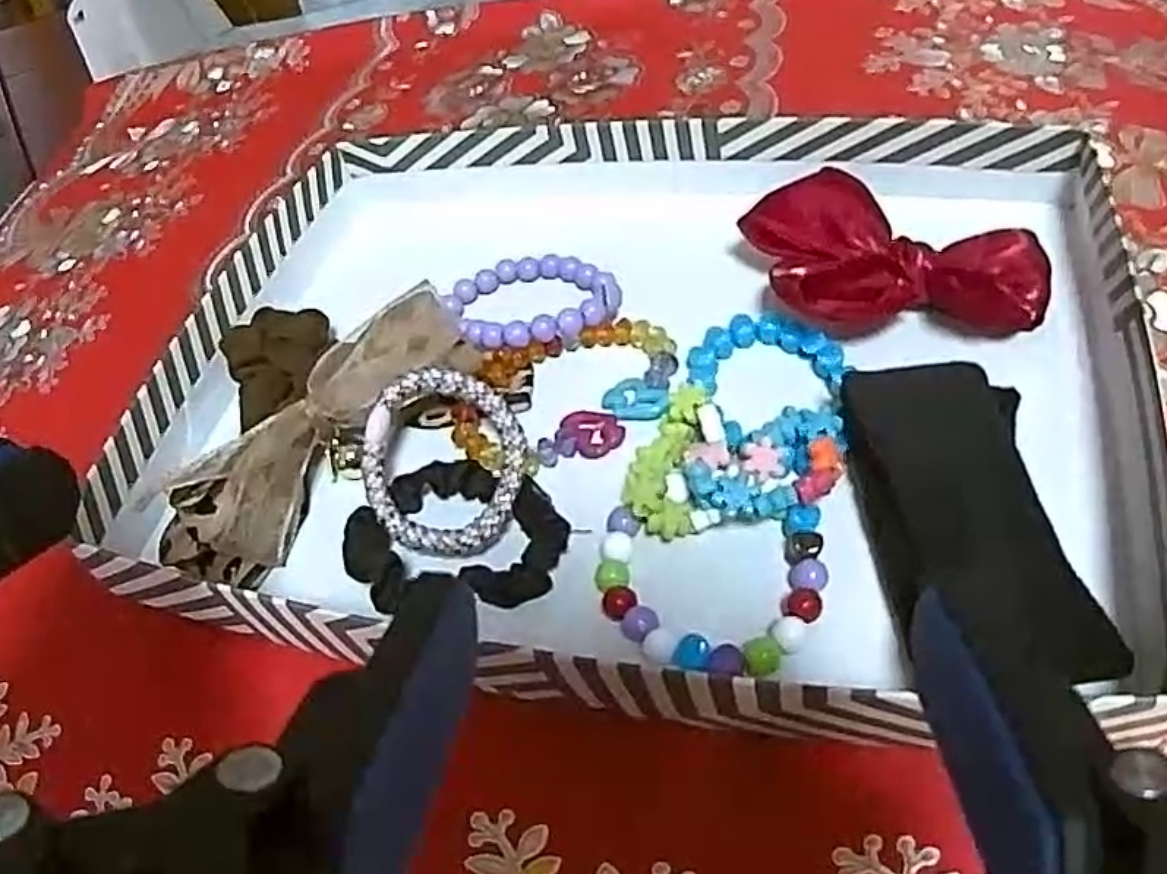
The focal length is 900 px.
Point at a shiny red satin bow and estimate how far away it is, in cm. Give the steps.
Position in the image: (893, 268)
Edge pixels: (738, 221), (1043, 319)
Apparent size = sqrt((1043 - 738)**2 + (319 - 221)**2) = 320 px
Real size ~ 11.1 cm
Depth = focal length * real size / apparent size = 900 * 11.1 / 320 = 31.2 cm
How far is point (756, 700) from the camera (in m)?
0.188
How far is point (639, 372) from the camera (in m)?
0.303
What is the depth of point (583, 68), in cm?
48.7
